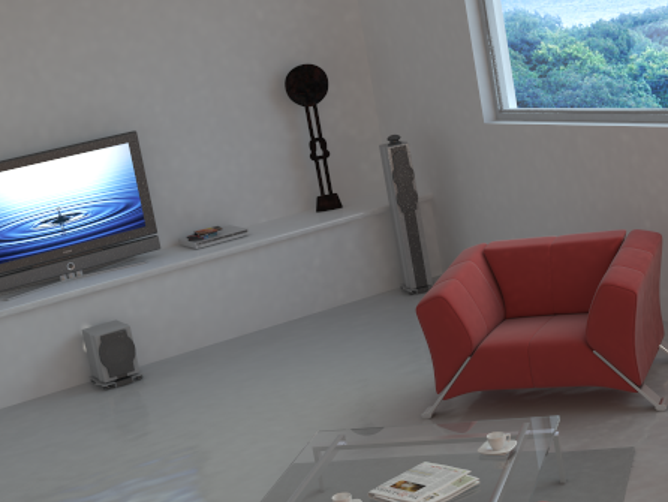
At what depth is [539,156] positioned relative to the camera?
8.80 meters

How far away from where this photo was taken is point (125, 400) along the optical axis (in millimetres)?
8459

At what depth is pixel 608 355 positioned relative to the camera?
21.8ft

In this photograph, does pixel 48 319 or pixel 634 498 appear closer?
pixel 634 498

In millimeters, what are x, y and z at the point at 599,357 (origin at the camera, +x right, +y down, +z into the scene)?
(1327, 531, 6677)

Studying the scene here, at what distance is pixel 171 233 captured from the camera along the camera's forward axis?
9870 mm

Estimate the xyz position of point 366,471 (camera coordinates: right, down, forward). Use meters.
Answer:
(0.14, 0.95, 5.73)

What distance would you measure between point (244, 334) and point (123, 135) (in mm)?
1666

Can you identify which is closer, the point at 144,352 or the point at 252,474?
the point at 252,474

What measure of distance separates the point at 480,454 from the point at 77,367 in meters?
4.09

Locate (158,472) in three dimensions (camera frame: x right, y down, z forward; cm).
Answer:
(-94, 118, 704)

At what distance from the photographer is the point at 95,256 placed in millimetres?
9364

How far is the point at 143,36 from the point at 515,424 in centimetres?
487

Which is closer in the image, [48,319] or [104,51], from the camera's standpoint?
[48,319]

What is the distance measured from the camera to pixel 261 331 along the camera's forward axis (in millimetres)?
9562

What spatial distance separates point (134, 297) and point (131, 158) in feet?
3.34

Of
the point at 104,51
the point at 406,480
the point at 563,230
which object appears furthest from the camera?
the point at 104,51

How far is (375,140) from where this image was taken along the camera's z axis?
417 inches

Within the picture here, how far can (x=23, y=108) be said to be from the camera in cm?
927

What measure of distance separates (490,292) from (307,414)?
1244 mm

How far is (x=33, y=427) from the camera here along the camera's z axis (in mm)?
8235

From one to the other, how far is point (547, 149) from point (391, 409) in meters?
2.30

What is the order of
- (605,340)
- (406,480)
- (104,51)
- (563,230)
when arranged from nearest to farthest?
(406,480)
(605,340)
(563,230)
(104,51)
